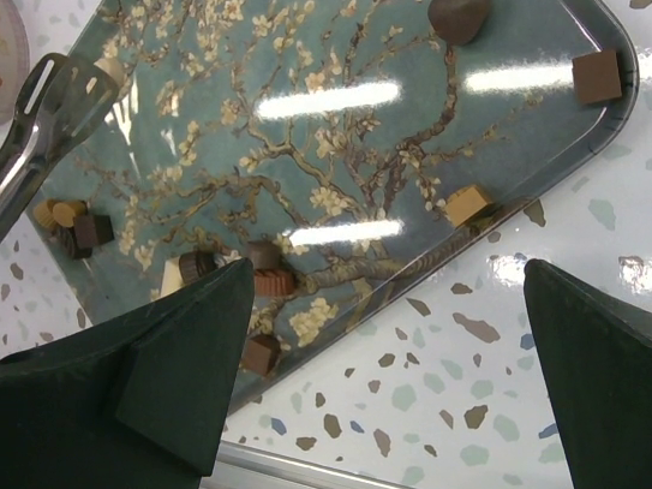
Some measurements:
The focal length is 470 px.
Operator: To make space for a caption beside the chocolate located at 459,11, away from the brown square located at 594,71, should the image be padded on the left or right edge?
Robot: left
Operator: Putting the brown square located at 594,71 into the spot the chocolate located at 459,11 currently occupies means moving it which way in the image, left or right?
Robot: left
